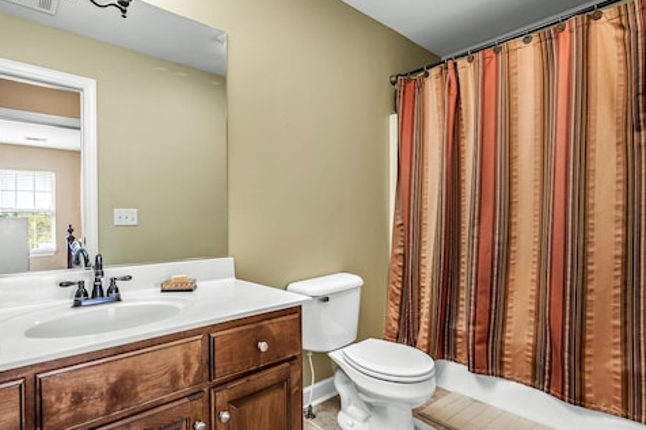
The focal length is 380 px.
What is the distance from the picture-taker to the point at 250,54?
5.98 feet

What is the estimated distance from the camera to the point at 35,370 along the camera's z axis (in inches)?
27.9

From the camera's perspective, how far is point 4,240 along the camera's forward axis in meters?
1.12

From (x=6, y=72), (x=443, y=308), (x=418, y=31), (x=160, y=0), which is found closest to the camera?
(x=6, y=72)

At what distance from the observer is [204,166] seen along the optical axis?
164cm

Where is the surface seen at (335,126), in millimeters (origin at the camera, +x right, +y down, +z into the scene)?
(62, -516, 2261)

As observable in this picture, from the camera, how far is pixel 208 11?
167cm

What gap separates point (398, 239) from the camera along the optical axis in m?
2.55

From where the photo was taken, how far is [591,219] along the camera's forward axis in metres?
1.91

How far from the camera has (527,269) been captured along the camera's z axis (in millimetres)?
2088

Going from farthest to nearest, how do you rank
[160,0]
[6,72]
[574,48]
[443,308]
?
[443,308], [574,48], [160,0], [6,72]

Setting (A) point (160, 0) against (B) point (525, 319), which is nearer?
(A) point (160, 0)

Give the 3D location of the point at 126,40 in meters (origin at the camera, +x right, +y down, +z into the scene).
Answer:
(-0.78, -0.69, 1.43)

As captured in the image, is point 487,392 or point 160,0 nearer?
point 160,0

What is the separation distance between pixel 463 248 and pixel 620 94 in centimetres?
99

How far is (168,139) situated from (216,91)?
1.05 feet

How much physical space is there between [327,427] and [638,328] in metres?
1.46

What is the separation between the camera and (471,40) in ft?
9.40

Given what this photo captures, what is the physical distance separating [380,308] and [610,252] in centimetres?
123

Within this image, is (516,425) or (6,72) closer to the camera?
(6,72)

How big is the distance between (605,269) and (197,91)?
201cm

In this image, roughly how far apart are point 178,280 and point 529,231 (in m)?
1.77

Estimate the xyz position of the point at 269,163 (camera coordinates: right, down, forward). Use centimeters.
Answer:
(-28, -26, 188)
